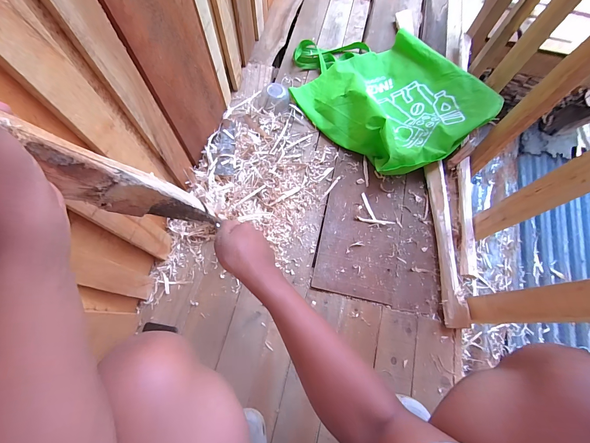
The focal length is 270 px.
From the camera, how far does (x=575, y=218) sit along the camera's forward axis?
121.0cm

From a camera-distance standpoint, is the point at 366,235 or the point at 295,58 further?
the point at 295,58

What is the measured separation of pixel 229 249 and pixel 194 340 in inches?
12.30

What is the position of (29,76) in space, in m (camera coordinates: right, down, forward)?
(-0.283, -0.155, 0.289)

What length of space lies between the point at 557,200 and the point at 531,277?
896mm

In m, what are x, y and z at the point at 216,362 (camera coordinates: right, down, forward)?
(-0.167, 0.299, 0.575)

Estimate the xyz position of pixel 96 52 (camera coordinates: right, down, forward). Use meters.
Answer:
(-0.267, -0.227, 0.364)

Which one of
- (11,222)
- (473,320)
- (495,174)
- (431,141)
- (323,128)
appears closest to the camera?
(11,222)

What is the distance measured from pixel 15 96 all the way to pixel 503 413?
603 mm

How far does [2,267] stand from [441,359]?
2.330 ft

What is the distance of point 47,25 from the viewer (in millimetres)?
313

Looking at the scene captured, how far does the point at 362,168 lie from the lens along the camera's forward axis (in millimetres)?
750

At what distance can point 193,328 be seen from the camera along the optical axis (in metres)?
0.593

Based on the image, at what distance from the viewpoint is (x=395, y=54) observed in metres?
0.913

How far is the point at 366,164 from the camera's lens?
29.46 inches

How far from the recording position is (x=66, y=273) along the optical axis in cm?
20.1

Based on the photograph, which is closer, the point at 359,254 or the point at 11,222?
the point at 11,222

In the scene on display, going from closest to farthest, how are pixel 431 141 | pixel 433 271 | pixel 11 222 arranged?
pixel 11 222 < pixel 433 271 < pixel 431 141

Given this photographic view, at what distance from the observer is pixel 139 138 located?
0.499 m

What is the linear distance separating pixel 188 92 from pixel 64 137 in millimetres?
311

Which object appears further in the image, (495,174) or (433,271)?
(495,174)

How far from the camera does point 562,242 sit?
118.5 centimetres

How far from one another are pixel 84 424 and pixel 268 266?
23.8 cm
